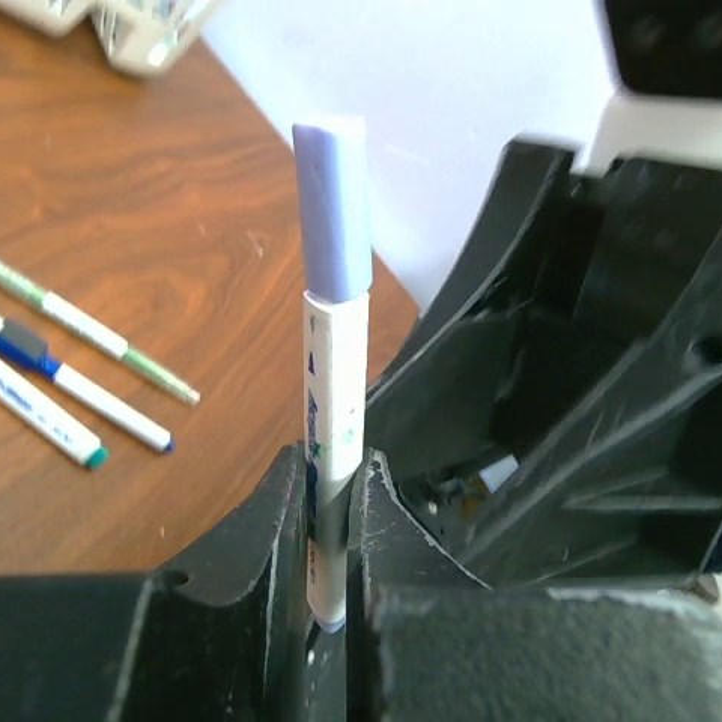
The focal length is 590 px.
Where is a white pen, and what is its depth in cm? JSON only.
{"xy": [331, 149], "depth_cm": 9.5}
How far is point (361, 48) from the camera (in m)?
0.692
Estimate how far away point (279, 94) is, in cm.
73.7
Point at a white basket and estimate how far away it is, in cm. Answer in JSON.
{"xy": [143, 33], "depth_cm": 46.5}
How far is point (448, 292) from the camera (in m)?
0.168
